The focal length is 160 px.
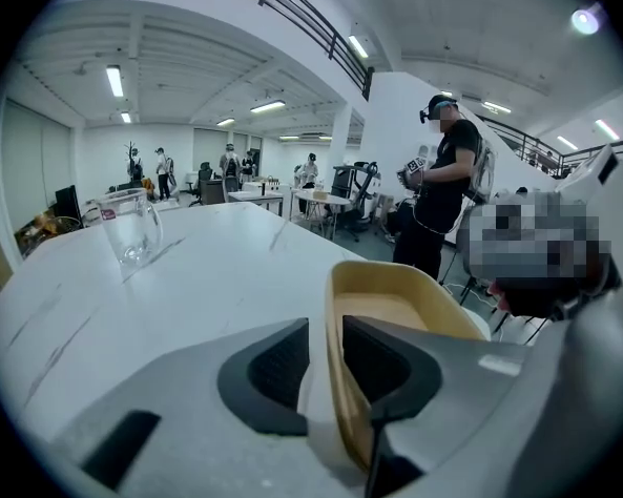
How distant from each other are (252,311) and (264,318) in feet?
0.049

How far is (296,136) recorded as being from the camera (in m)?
4.430

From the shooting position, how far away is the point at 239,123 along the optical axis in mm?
4160

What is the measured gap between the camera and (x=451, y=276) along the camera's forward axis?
66.62 inches

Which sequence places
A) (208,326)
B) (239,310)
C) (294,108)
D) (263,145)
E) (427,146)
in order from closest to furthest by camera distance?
(208,326) → (239,310) → (427,146) → (294,108) → (263,145)

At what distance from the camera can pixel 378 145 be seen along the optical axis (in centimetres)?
297.5

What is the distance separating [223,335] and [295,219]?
9.692 feet

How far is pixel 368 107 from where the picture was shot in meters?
2.856

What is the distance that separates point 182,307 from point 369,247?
2228mm

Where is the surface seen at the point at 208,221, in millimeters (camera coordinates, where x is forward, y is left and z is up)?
(340, 245, 64)

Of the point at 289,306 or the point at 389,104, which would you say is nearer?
the point at 289,306

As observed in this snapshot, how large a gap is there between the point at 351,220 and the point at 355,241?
1.039 feet

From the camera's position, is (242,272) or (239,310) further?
(242,272)

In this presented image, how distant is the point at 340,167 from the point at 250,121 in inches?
157.74

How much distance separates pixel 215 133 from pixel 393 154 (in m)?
5.562

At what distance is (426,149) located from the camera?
238.3cm

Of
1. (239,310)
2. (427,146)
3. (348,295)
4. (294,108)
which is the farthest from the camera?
(294,108)

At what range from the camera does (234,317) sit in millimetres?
140

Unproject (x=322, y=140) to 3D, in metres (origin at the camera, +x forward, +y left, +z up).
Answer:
(4.422, -0.303, 3.462)

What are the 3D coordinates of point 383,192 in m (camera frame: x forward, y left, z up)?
(3.152, -1.582, 1.233)

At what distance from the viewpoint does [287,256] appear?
0.254 meters

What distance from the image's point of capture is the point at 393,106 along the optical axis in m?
2.499
